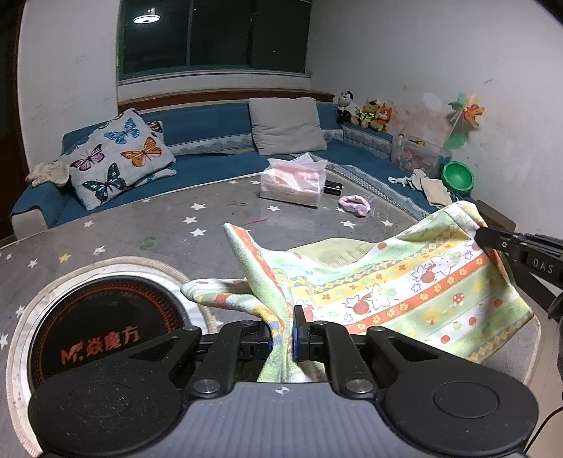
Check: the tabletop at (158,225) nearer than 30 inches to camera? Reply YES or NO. YES
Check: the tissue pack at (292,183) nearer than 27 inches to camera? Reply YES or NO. YES
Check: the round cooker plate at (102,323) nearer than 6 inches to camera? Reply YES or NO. NO
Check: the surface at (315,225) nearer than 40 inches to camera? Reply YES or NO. YES
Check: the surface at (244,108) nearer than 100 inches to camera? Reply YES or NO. YES
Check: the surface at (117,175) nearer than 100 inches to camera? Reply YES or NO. YES
